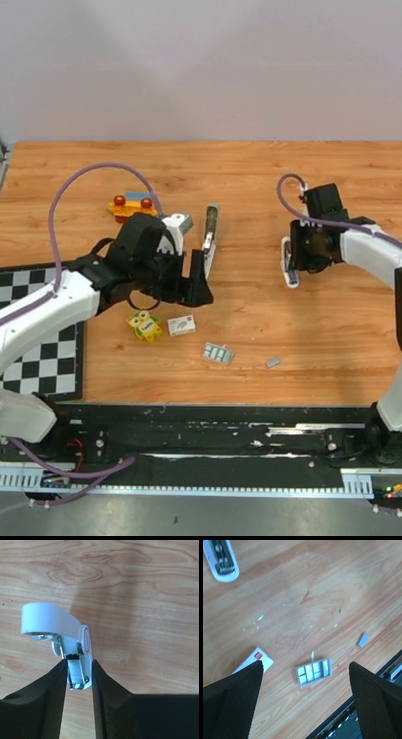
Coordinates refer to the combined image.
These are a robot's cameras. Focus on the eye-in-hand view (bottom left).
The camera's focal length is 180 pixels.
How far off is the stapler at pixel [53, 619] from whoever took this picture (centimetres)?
That's 9.5 cm.
